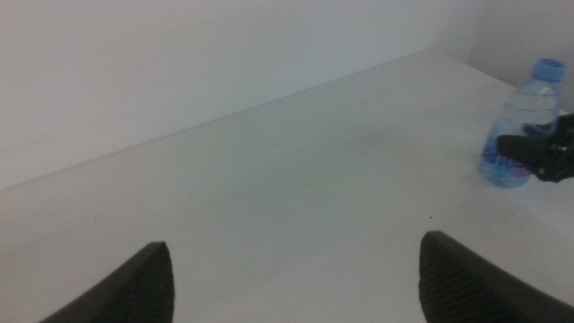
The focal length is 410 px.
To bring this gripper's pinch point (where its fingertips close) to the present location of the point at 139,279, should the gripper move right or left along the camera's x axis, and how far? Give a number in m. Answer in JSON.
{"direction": "left", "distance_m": 0.038}

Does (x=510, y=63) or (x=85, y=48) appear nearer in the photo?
(x=85, y=48)

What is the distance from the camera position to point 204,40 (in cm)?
59.4

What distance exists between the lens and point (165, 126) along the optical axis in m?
0.64

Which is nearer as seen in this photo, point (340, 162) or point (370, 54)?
point (340, 162)

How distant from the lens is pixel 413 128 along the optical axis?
67.0 centimetres

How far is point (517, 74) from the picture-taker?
88.1cm

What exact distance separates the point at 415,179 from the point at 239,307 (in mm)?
300

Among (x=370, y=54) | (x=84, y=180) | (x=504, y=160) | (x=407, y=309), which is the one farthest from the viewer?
(x=370, y=54)

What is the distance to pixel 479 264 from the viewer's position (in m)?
0.10

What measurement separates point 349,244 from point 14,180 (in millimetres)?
462

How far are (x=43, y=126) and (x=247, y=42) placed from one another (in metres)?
0.31

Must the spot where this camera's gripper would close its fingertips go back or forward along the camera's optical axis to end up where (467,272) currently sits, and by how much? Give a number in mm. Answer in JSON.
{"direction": "back", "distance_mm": 27}

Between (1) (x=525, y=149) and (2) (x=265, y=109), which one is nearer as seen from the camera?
(1) (x=525, y=149)

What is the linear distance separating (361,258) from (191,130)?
37.0 centimetres

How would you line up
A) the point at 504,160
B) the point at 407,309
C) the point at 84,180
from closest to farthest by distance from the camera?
the point at 407,309, the point at 504,160, the point at 84,180

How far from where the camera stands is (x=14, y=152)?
0.54m

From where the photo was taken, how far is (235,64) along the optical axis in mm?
640

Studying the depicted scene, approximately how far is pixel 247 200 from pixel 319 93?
30.7 cm

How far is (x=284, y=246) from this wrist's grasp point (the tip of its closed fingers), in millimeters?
371

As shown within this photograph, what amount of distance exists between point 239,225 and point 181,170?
150mm

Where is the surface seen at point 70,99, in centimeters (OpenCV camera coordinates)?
(-28.8, -8.3, 54.3)

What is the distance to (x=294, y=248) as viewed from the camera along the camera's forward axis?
18.91 inches

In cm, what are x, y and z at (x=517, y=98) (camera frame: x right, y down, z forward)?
(29.7, -8.1, 52.5)

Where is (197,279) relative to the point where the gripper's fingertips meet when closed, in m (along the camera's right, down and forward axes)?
(-0.102, 0.099, 0.331)

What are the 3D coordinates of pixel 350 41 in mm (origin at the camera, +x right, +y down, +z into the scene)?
(116, -219, 745)

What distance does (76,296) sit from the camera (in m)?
0.44
